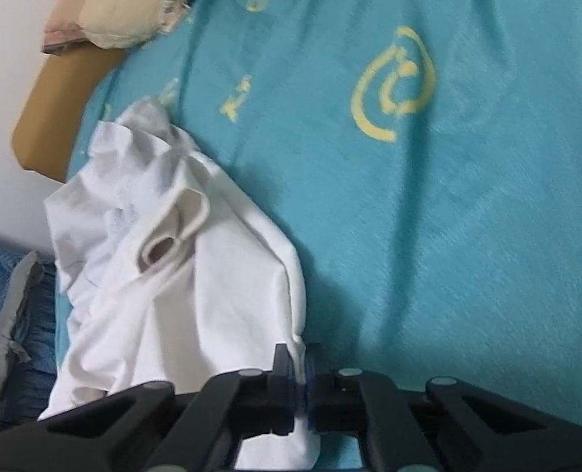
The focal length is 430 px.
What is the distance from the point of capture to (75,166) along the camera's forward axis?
0.840m

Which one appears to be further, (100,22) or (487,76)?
(100,22)

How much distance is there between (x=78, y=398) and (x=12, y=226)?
46.41 inches

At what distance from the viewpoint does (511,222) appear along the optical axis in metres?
0.153

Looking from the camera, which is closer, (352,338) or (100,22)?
(352,338)

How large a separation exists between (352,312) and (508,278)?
7.0 centimetres

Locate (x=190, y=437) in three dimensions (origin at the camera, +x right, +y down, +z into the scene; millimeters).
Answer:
(-17, 34, 66)

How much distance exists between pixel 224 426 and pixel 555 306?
11.8 centimetres

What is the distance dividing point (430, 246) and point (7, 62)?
3.832 ft

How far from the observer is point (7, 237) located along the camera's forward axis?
3.818 ft

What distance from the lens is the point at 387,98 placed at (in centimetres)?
22.6

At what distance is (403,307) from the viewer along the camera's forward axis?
0.170 m

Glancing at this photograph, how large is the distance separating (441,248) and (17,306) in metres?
1.121

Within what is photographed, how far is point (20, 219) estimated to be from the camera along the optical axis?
3.770 ft

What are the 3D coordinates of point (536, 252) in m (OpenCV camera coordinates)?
(0.091, 0.005, 0.141)

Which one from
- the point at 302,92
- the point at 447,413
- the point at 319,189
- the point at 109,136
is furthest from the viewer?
the point at 109,136

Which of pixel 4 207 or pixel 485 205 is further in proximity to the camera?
pixel 4 207

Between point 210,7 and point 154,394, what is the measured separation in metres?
0.595

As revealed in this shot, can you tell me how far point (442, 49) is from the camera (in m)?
0.208

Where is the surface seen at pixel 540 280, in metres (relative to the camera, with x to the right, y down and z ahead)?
(0.089, 0.015, 0.136)

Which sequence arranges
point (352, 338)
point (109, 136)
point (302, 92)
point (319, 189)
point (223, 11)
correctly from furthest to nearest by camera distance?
point (223, 11), point (109, 136), point (302, 92), point (319, 189), point (352, 338)

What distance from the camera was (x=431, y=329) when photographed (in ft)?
0.518

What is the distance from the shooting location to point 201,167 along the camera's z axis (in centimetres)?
25.1
